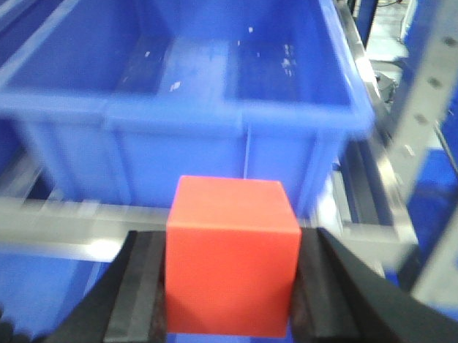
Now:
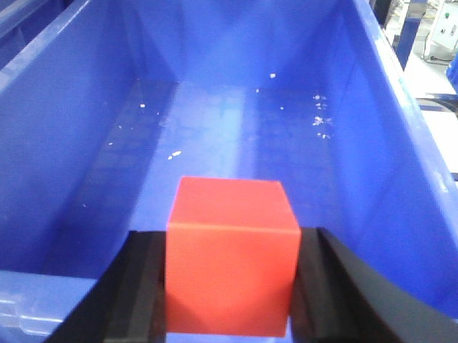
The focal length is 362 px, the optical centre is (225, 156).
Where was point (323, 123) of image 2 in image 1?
[290, 64]
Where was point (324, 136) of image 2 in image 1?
[290, 72]
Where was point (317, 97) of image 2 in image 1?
[286, 46]
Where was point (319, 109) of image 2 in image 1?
[287, 54]
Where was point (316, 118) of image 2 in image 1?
[284, 61]
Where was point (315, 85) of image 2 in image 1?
[284, 38]
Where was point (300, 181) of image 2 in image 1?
[271, 102]
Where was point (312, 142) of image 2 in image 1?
[280, 77]
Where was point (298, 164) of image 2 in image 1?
[270, 91]
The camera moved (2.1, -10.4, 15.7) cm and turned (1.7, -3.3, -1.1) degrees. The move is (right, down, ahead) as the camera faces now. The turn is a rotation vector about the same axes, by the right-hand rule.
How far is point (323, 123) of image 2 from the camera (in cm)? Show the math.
In image 1: (290, 64)
Lens distortion: small
Corrected for the turn = (290, 64) rotated by (-1.7, 3.3, 1.1) degrees = (313, 76)
Parallax in y = 76 − 123 = -47 px
Pixels from centre = 76 − 156 = -80 px
Depth = (focal length × move down − pixels from centre × move ahead) ÷ parallax = (362 × (-10.4) − (-80) × 15.7) ÷ (-47) = (-3764.8 − (-1256)) ÷ (-47) = -2508.8 ÷ (-47) = 53.4 cm
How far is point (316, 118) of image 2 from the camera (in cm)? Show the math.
In image 1: (284, 61)
Lens distortion: small
Corrected for the turn = (284, 61) rotated by (-1.7, 3.3, 1.1) degrees = (307, 73)
Parallax in y = 73 − 118 = -45 px
Pixels from centre = 73 − 156 = -83 px
Depth = (focal length × move down − pixels from centre × move ahead) ÷ parallax = (362 × (-10.4) − (-83) × 15.7) ÷ (-45) = (-3764.8 − (-1303.1)) ÷ (-45) = -2461.7 ÷ (-45) = 54.7 cm
